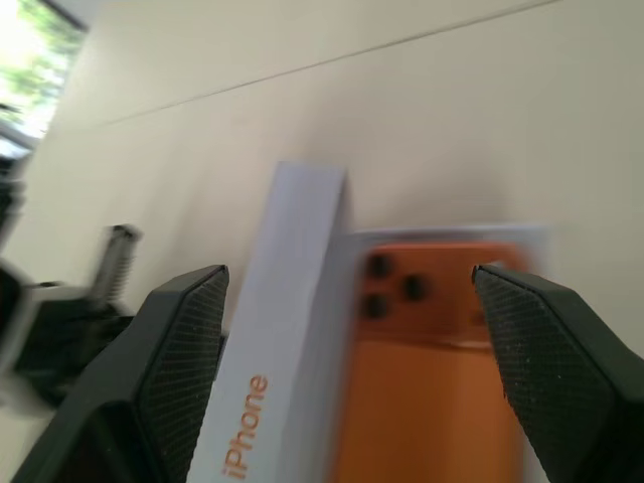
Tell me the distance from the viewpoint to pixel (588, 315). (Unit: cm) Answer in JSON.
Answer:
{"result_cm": 6.9}
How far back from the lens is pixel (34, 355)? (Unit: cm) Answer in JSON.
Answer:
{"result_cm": 17.3}
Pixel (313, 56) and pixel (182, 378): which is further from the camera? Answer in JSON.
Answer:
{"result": "pixel (313, 56)"}
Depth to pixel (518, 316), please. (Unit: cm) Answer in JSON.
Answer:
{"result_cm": 8.0}
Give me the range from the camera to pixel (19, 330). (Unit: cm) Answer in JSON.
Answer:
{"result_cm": 17.2}
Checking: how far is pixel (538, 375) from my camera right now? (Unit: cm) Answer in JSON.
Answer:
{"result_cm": 7.2}
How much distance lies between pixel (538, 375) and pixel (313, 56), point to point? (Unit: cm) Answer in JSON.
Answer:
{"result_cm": 28.4}
